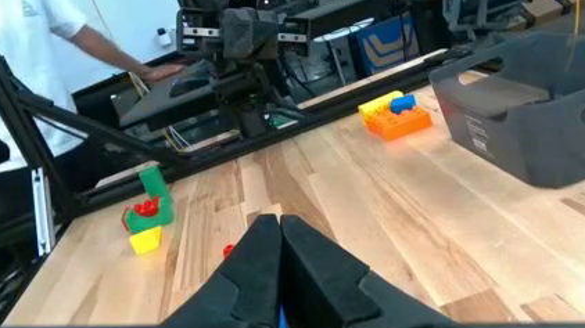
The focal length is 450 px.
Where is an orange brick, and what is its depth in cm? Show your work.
Pixel: (393, 126)
Edge pixels: (368, 127), (432, 120)
Size in the image = √((432 − 368)² + (127 − 120)²) = 64 px
Physical size ≈ 8.7 cm
Distance = focal length × physical size / size in the image = 450 × 8.7 / 64 = 61.2 cm
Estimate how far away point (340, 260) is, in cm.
7.8
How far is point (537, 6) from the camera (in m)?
3.631
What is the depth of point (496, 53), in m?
0.531
